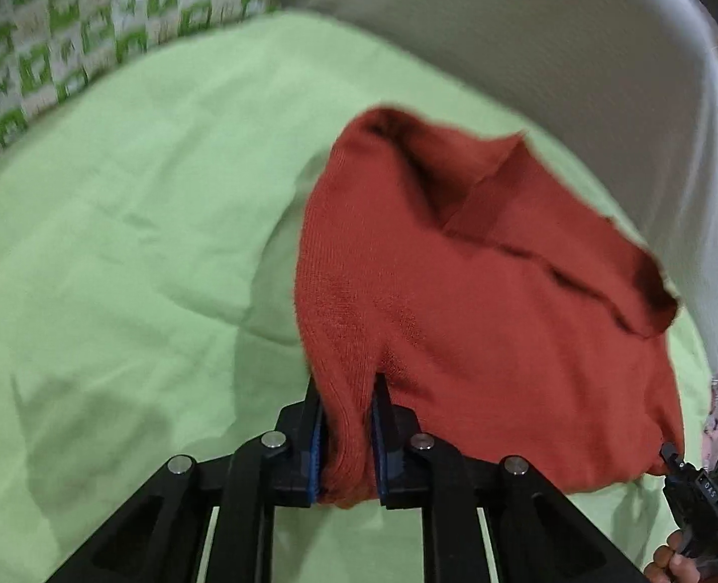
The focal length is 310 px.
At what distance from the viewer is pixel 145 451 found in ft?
0.40

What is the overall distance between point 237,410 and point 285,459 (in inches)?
3.81

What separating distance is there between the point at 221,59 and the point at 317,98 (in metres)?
0.14

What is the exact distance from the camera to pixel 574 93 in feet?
0.92

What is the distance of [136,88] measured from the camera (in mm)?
213

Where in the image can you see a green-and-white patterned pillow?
(78, 35)

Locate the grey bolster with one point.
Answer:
[555, 55]

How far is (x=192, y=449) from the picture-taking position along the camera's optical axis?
0.440ft

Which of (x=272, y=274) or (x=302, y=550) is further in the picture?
(x=272, y=274)

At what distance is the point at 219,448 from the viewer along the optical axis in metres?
0.14

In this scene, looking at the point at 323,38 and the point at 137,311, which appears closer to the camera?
the point at 137,311

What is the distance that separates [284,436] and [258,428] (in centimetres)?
9.1

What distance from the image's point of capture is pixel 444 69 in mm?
346

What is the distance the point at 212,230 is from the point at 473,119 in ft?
1.11

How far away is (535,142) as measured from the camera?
1.159 feet

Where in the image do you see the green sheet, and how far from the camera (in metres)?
[128, 266], 0.161 metres

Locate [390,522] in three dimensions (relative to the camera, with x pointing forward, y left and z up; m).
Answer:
(0.149, -0.020, -0.140)

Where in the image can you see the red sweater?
(480,326)

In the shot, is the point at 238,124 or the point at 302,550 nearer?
the point at 302,550

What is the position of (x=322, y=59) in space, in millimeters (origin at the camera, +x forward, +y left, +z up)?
(298, 41, 284)

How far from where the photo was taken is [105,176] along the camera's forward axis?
17.8cm
